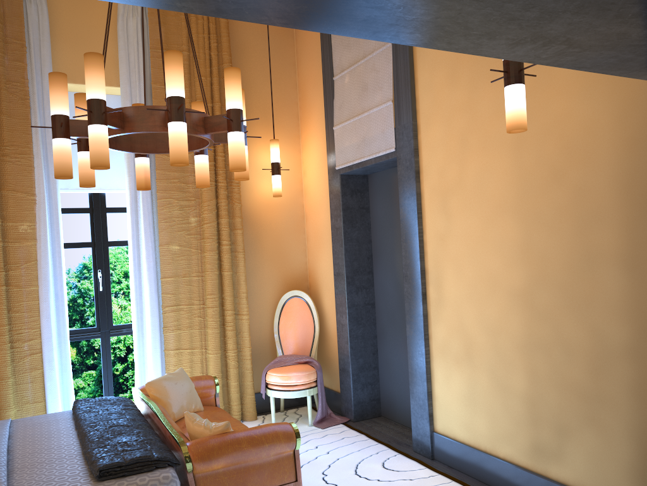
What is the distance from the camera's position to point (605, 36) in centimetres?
171

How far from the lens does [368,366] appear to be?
495cm

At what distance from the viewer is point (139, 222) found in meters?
4.77

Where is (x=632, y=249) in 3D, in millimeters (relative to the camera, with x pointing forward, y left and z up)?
(2570, -1419, 26)

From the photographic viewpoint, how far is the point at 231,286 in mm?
5003

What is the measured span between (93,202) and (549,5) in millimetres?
4324

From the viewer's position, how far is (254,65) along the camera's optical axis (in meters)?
5.38

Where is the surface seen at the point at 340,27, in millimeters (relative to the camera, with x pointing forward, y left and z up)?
(1526, -47, 618)

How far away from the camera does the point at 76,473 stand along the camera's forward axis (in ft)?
8.47

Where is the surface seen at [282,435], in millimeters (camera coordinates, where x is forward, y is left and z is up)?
(2901, 211, -935)

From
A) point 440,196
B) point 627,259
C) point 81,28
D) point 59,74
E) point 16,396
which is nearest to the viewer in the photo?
point 627,259

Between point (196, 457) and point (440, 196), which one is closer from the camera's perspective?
point (196, 457)

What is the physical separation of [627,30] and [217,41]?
13.2ft

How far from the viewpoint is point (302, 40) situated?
17.9 feet

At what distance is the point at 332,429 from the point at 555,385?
7.17ft

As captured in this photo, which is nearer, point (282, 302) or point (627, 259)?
point (627, 259)

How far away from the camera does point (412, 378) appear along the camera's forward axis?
408 centimetres

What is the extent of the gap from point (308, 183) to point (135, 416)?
2894 mm

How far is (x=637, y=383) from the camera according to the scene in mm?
2585

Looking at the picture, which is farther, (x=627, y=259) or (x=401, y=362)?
(x=401, y=362)

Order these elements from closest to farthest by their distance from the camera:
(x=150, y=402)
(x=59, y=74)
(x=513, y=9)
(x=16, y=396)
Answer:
1. (x=513, y=9)
2. (x=59, y=74)
3. (x=150, y=402)
4. (x=16, y=396)

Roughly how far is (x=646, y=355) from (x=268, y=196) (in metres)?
3.65

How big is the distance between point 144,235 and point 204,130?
6.62 ft
